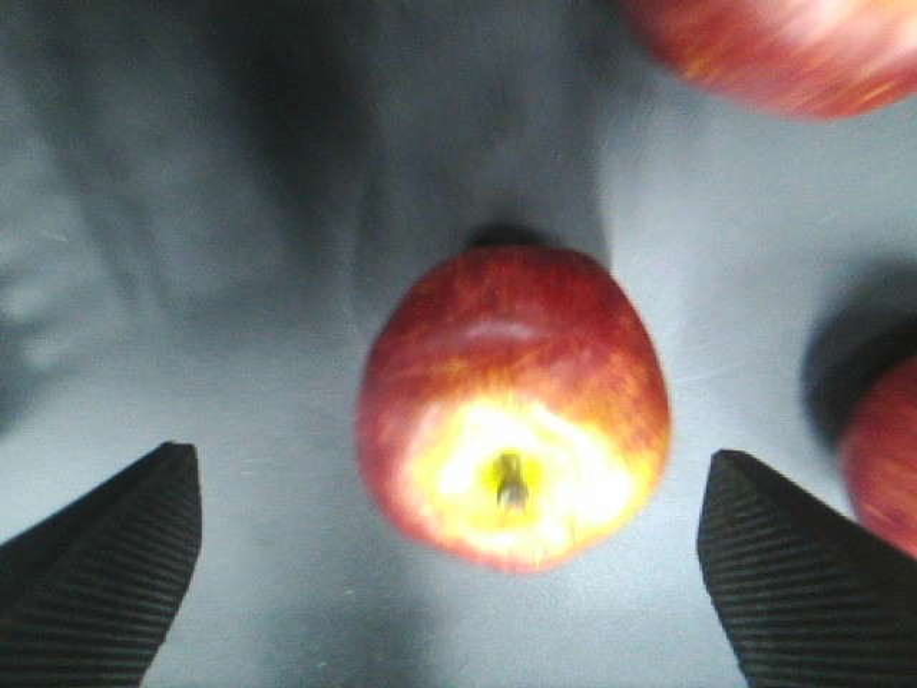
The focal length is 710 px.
gap fingertips the red apple located at (513,410) (centimetres) = 2.9
